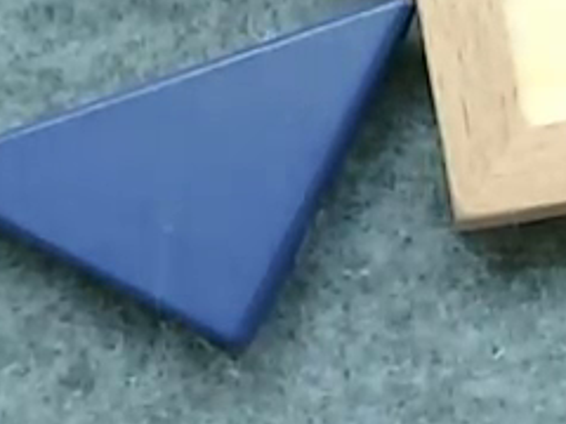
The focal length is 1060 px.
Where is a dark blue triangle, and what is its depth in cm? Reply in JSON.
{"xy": [178, 187], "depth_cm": 12.8}
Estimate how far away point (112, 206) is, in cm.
12.8
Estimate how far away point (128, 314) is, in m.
0.138
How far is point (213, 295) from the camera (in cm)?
12.7
